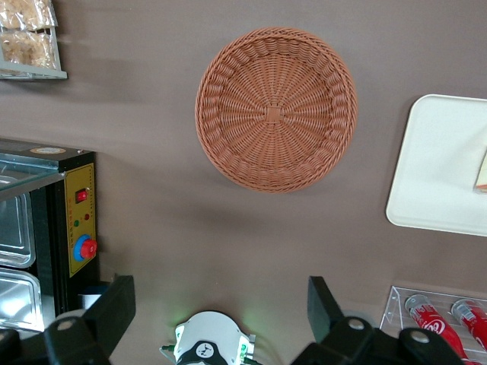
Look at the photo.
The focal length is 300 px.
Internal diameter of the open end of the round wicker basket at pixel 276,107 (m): 0.274
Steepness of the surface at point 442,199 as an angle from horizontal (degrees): 0
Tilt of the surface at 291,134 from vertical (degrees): 89
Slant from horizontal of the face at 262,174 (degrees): 47
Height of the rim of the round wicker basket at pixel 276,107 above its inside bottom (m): 0.047
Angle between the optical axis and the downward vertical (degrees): 16
